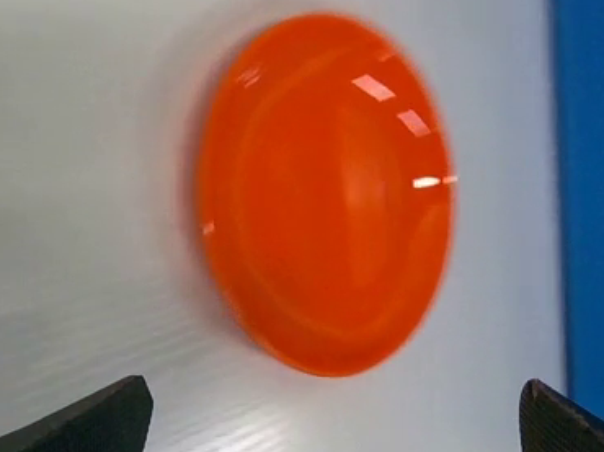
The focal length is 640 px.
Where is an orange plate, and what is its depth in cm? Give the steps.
Pixel: (325, 190)
Opposite edges: (307, 371), (342, 17)
Size in pixels = sqrt((342 - 307)**2 + (371 - 17)**2) = 356 px
Actual size ~ 14.8 cm
Depth = focal length * actual size / size in pixels = 640 * 14.8 / 356 = 26.6 cm
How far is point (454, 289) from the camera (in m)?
0.37
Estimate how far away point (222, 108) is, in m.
0.23
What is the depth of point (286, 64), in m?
0.25
